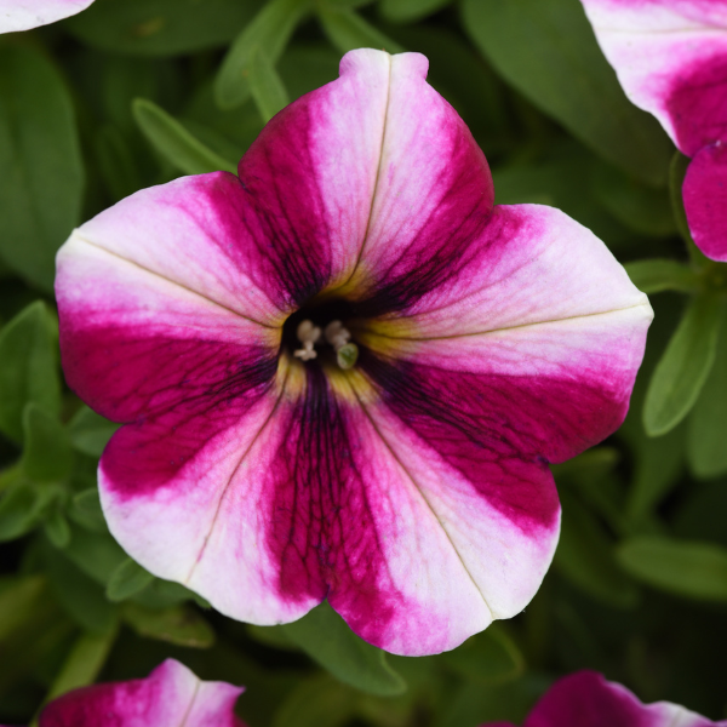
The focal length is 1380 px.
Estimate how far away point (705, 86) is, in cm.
16.1
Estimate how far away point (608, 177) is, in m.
0.190
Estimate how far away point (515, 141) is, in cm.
21.3
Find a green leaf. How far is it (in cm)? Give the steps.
Location: (682, 366)
Endpoints: (653, 435), (713, 296)
Size in pixels = sqrt((713 - 653)^2 + (435 - 296)^2) = 151 px
Physical size: about 1.9 cm
Distance from the camera = focal length * physical size / size in pixels = 1380 * 1.9 / 151 = 17.4 cm
